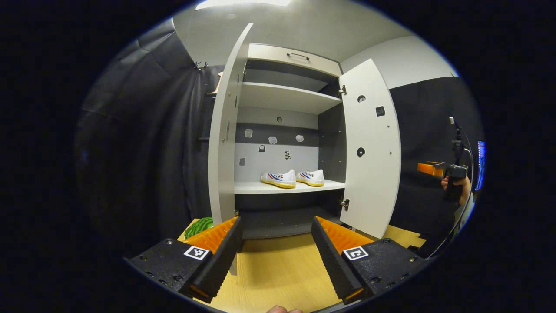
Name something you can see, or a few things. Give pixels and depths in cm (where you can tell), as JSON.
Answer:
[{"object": "pale wooden bench", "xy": [278, 269]}, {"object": "shoe cabinet", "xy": [286, 130], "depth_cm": 73.9}]

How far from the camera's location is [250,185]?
0.51 metres

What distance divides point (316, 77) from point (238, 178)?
2.416 feet

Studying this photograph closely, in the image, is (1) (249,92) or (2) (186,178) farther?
(2) (186,178)

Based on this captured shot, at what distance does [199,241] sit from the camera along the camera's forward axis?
0.257 feet

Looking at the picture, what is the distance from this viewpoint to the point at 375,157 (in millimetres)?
376

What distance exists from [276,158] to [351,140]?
38.9 cm

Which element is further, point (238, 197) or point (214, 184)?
point (238, 197)

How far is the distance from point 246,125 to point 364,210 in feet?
2.25

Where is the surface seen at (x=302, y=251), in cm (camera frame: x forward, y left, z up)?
(44.5, -10.0, -43.9)

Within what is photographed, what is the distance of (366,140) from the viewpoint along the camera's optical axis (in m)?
0.42

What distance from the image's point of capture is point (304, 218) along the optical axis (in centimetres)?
56.2

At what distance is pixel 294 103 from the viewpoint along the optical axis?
0.66 m

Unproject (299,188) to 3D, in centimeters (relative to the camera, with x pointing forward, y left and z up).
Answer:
(47.1, -7.4, -12.3)

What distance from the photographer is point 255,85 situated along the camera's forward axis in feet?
1.60

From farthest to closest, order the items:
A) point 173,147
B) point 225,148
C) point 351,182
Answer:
point 173,147, point 351,182, point 225,148

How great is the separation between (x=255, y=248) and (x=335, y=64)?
109.5 cm

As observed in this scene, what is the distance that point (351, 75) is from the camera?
45.2 centimetres
